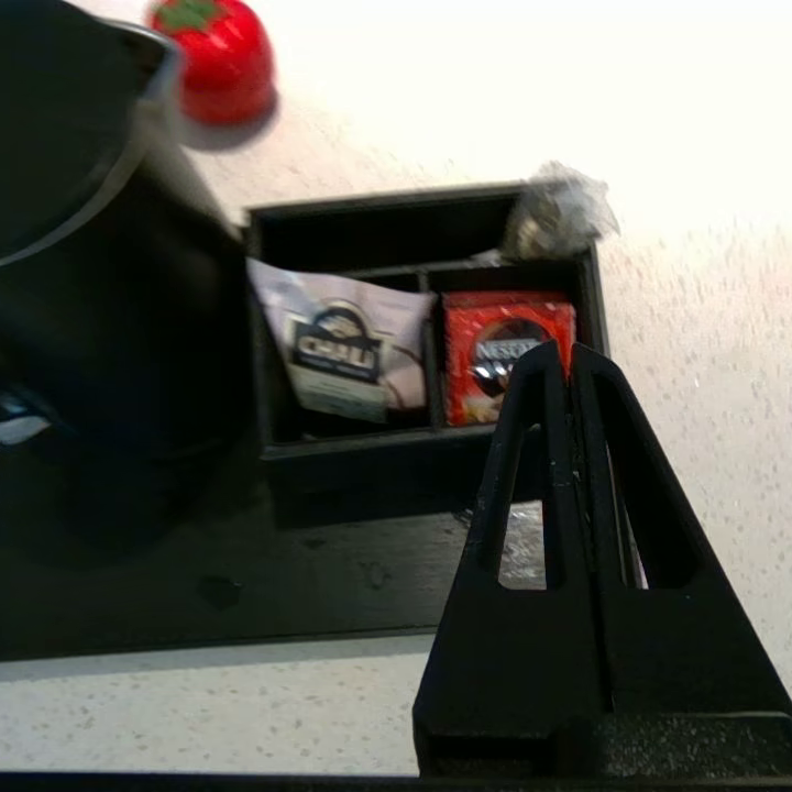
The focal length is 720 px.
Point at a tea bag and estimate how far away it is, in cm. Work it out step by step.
Location: (558, 208)
Edge pixels: (517, 204), (599, 239)
Size in pixels = √((599 − 517)² + (239 − 204)²) = 89 px
Physical size ≈ 4.2 cm
Depth = focal length × physical size ÷ size in pixels = 720 × 4.2 ÷ 89 = 34.0 cm
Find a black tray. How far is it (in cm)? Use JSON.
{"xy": [129, 595], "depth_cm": 36.2}
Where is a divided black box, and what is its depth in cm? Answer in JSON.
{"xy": [426, 319], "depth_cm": 33.4}
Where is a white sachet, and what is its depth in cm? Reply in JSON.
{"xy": [343, 352], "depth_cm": 33.5}
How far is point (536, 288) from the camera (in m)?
0.357
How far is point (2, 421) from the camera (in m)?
0.338
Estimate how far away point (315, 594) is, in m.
0.364
